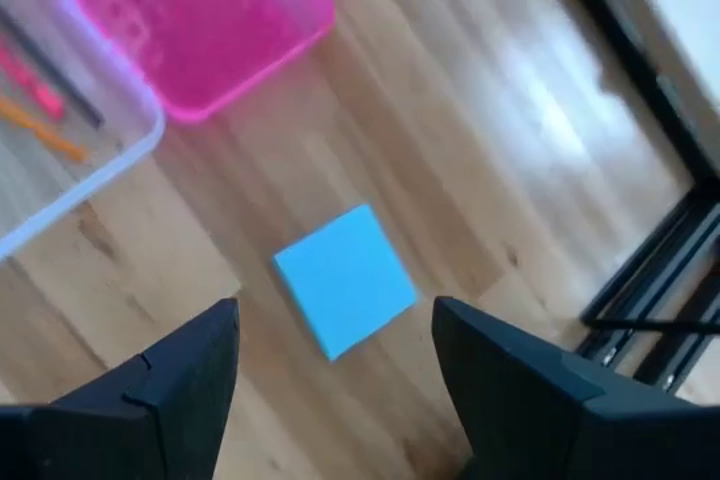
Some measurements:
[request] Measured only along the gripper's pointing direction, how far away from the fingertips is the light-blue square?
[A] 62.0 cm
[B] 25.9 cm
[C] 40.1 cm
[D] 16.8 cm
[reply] D
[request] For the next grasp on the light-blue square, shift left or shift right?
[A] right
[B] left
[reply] A
